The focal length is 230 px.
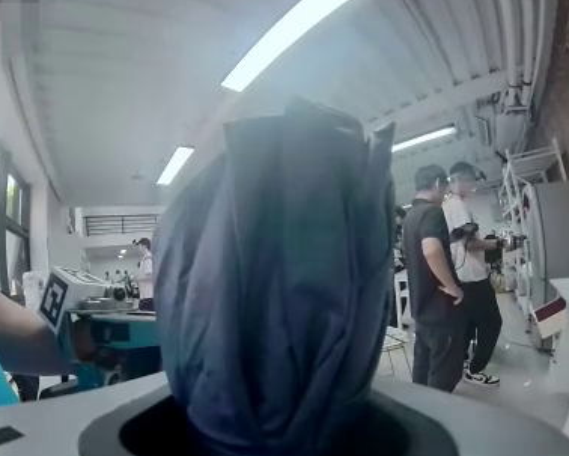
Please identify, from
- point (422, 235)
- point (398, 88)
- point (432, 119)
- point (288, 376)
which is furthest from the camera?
point (432, 119)

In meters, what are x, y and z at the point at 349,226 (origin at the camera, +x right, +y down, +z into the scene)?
(0.022, -0.001, 0.075)

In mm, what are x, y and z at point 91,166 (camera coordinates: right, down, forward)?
(-2860, -1023, 2758)

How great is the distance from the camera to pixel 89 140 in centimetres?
224.2

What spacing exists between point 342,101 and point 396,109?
813mm

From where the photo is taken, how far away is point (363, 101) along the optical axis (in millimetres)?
2658

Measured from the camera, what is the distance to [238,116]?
2.658 m

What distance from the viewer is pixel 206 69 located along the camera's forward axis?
1.855 metres

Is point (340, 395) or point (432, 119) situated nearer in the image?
point (340, 395)

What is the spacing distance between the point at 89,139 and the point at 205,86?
1.622 meters

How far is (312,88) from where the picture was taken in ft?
7.724

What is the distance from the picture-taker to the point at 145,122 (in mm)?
2298

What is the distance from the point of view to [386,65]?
6.670 feet

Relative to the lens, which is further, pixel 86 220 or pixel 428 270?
pixel 86 220

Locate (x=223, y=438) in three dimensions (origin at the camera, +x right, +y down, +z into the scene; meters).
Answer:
(-0.020, 0.074, 0.059)

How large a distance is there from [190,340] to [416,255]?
1233mm

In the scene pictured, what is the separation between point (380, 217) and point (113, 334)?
246 millimetres

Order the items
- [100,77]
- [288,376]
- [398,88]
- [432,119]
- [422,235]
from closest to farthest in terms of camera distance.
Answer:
[288,376] → [422,235] → [100,77] → [398,88] → [432,119]

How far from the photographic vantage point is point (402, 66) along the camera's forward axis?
2.049 metres

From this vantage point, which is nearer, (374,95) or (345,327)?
(345,327)

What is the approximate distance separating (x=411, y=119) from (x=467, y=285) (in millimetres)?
2464

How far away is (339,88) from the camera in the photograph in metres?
2.387

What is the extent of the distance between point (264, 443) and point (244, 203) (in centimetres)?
8.4
